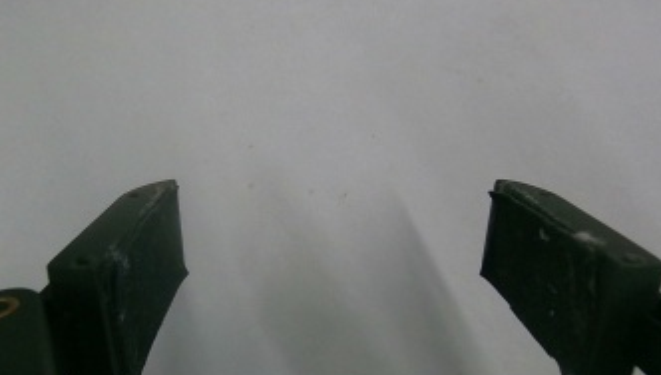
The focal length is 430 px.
Pixel (204, 122) — depth?
Options: 0.236 m | 0.387 m | 0.087 m | 0.143 m

0.143 m

Pixel (271, 358) — depth?
Options: 0.069 m | 0.121 m

0.121 m

Pixel (156, 92) — depth?
Options: 0.079 m | 0.146 m

0.146 m

Pixel (612, 98) — depth?
Options: 0.250 m | 0.157 m | 0.398 m

0.157 m

